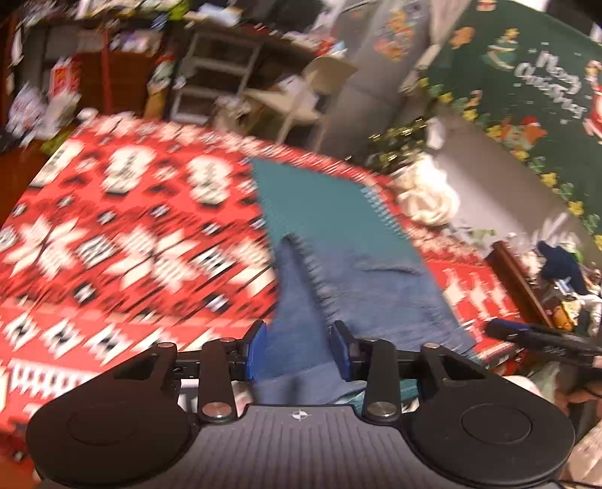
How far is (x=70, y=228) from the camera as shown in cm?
22.8

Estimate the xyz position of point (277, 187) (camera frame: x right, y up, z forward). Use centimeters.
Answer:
(-3.8, 12.4, 45.3)

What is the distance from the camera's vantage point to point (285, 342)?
0.241 m

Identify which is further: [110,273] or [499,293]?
[499,293]

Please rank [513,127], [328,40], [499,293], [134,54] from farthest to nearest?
1. [328,40]
2. [134,54]
3. [513,127]
4. [499,293]

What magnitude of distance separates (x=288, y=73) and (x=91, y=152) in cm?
162.1

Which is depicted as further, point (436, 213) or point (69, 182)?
point (436, 213)

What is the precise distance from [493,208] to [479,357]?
1.182 metres

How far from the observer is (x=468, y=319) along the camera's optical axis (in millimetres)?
418

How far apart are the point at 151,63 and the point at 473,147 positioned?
1.911m

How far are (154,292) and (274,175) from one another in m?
0.318

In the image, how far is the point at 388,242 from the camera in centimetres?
47.2

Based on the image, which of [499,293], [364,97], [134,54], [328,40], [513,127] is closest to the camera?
[499,293]

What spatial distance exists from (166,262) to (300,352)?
6.30 inches

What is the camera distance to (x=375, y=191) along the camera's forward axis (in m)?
0.618

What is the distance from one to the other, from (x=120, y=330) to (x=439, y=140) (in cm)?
176.5

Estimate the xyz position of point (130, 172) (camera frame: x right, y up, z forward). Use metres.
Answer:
(-0.242, 0.128, 0.331)

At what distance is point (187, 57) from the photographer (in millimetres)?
1327

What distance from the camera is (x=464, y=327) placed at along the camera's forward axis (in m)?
0.396

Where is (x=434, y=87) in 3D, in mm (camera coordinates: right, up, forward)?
(773, 1013, 1252)

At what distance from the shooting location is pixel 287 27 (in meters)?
1.475

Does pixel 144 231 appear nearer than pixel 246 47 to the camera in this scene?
Yes

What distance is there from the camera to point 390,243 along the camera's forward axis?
475mm
